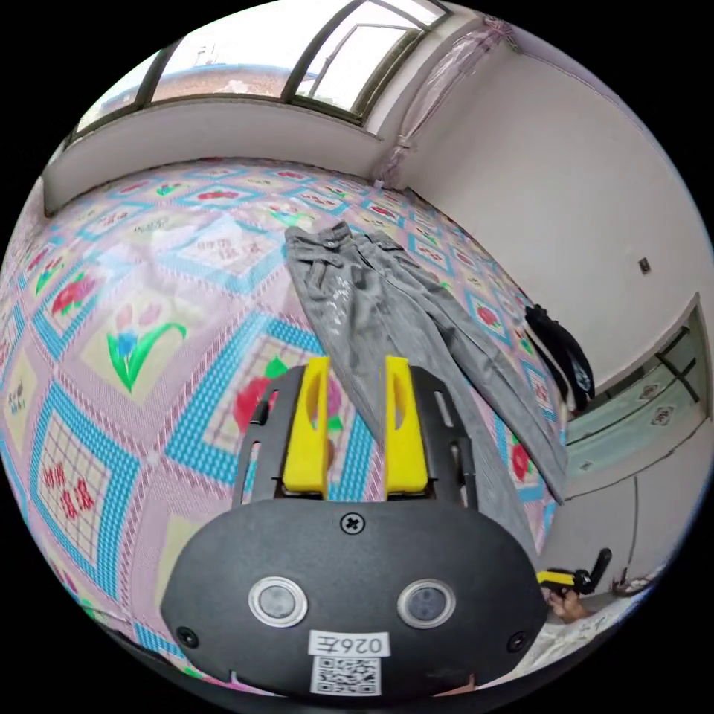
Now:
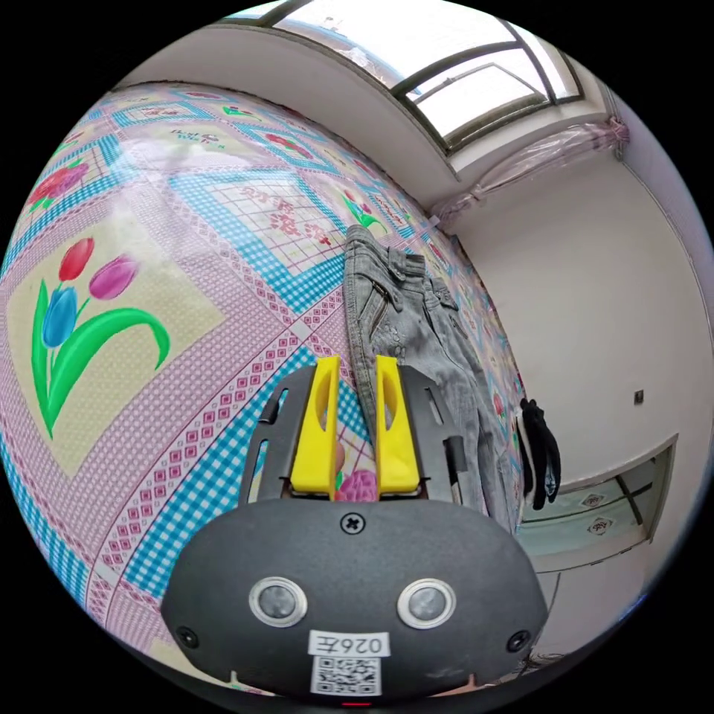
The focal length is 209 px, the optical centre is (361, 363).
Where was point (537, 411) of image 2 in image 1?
[539, 311]
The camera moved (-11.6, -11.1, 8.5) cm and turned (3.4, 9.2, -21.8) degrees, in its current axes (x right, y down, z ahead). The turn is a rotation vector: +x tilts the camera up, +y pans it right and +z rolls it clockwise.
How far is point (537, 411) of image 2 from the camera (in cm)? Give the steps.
Match in image 1: (539, 311)
Lens distortion: too large to triangulate
Depth ≈ 77.7 cm
